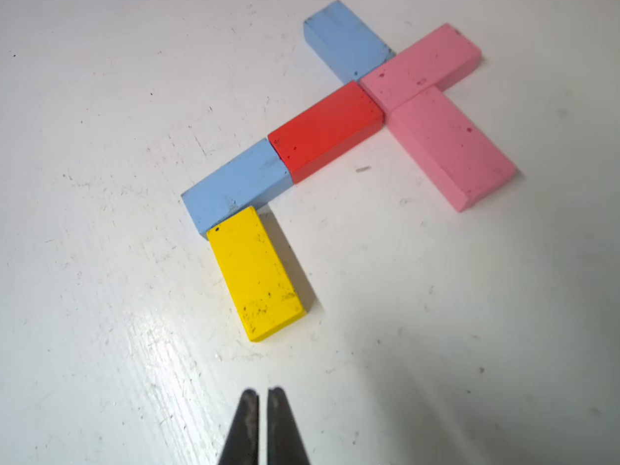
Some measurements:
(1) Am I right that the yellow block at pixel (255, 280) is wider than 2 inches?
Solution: No.
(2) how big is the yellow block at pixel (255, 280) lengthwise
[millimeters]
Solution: 61 millimeters.
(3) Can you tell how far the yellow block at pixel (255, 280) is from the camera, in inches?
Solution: 6.7 inches.
